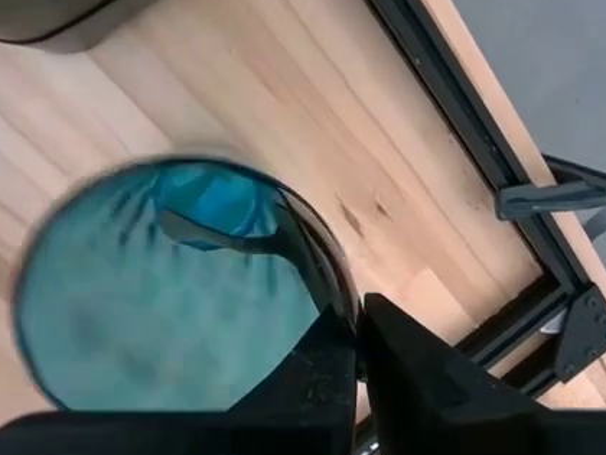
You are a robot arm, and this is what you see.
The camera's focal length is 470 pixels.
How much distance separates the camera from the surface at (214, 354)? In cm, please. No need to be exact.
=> The distance between the lens and the surface at (214, 354) is 14 cm.
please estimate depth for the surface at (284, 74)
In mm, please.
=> The estimated depth of the surface at (284, 74) from the camera is 270 mm.
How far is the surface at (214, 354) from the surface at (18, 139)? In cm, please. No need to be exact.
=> The estimated distance from the surface at (18, 139) to the surface at (214, 354) is 19 cm.
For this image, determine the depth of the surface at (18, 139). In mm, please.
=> The surface at (18, 139) sits 255 mm from the camera.
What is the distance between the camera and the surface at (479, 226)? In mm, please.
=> The estimated depth of the surface at (479, 226) from the camera is 325 mm.
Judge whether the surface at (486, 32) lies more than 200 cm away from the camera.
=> nope
